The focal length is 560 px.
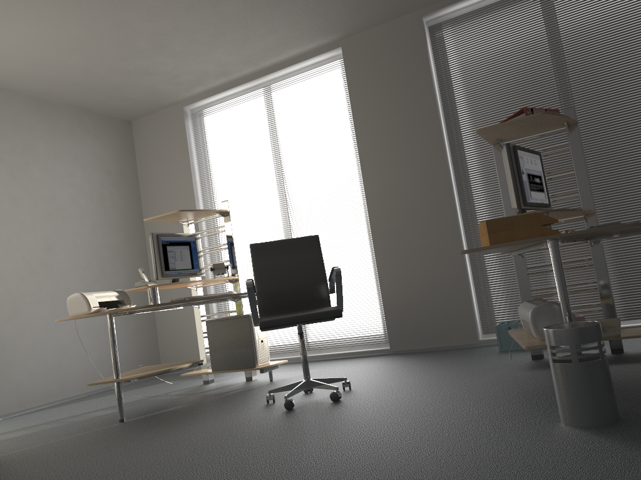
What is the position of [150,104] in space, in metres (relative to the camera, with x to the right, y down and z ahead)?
(-1.89, -1.51, 6.17)

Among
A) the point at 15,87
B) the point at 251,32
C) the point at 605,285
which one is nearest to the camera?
the point at 605,285

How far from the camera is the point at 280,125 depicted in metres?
5.70

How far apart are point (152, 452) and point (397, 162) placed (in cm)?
327

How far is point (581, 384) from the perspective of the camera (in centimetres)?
206

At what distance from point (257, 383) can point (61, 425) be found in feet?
4.72

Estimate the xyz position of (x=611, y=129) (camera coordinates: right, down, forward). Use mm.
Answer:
(2235, -854, 4266)

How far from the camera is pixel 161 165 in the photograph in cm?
636

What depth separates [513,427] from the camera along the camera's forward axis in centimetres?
219

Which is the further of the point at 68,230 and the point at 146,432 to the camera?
the point at 68,230

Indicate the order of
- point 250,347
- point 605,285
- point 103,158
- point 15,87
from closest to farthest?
1. point 605,285
2. point 250,347
3. point 15,87
4. point 103,158

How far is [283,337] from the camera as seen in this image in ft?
18.9

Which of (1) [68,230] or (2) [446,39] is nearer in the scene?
(2) [446,39]

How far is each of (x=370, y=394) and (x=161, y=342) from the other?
3698 millimetres

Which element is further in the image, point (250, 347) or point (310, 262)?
point (250, 347)

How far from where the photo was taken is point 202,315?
498 cm

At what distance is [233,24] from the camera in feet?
15.4

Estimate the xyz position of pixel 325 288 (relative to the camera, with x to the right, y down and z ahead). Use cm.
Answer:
(3, 32, 371)

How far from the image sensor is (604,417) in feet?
6.68

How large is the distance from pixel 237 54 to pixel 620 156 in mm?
3427

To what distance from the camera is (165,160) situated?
6328 millimetres

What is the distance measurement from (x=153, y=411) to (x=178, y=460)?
153 centimetres

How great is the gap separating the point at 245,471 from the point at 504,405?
121cm
